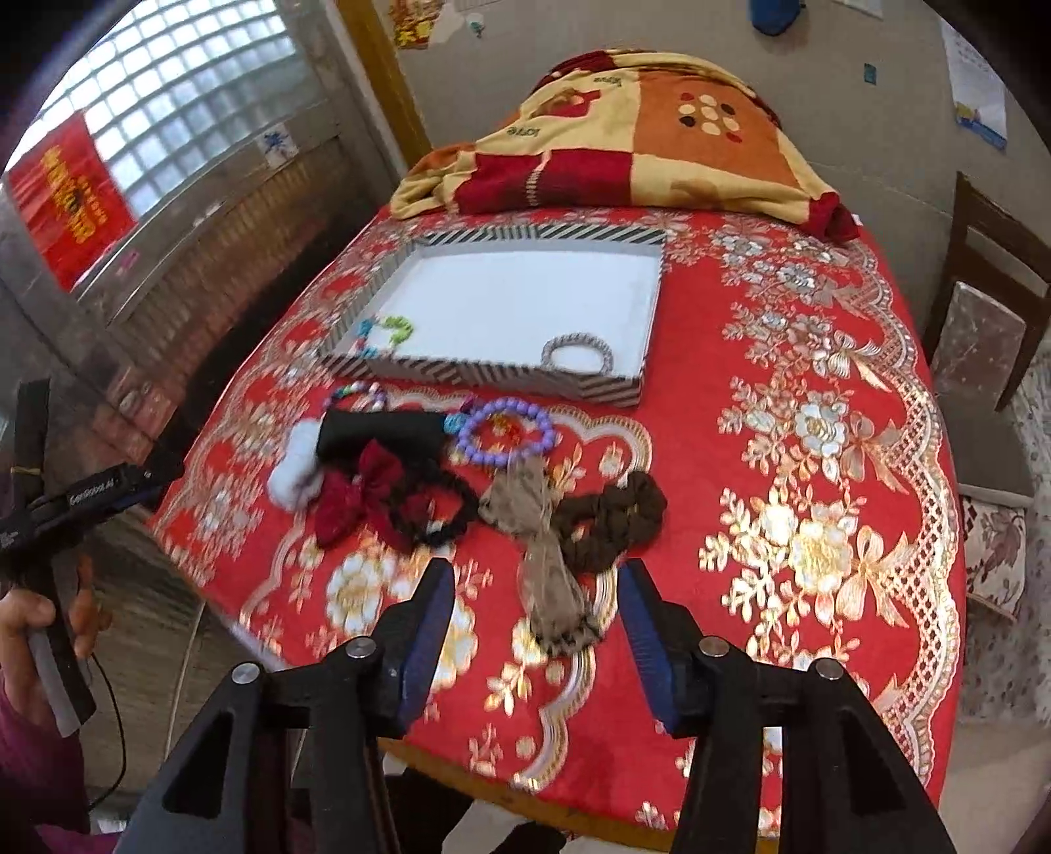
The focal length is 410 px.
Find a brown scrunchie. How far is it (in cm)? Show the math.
Position in the image: (629, 514)
Endpoints: (560, 543), (666, 502)
Span in pixels = sqrt((666 - 560)^2 + (543 - 502)^2) = 114 px
Real span: about 6.8 cm
Depth = focal length * real span / span in pixels = 410 * 6.8 / 114 = 24.5 cm
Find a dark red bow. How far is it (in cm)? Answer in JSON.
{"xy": [348, 502], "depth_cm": 29.3}
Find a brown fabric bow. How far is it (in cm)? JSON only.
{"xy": [516, 505], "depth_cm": 26.1}
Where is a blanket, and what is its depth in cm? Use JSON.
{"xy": [615, 129], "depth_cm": 45.5}
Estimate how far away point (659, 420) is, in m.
0.292
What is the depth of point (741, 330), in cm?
32.0
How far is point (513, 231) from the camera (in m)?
0.427
